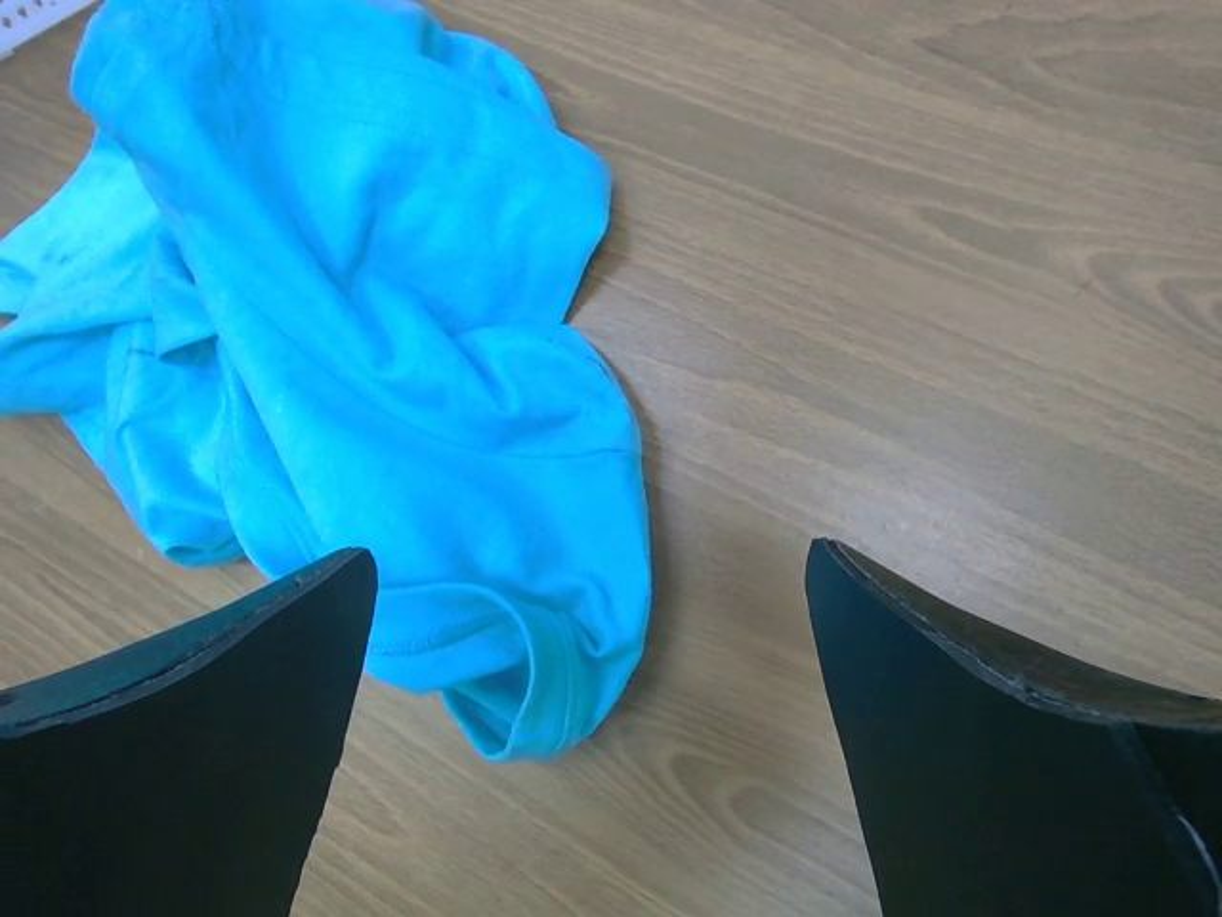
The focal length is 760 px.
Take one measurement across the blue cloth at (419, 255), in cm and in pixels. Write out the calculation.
True span: about 22.0 cm
Edges: (230, 559), (530, 77)
Span in pixels = sqrt((530 - 230)^2 + (559 - 77)^2) = 568 px
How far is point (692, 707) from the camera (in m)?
0.262
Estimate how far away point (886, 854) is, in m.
0.109
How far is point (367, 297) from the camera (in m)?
0.252
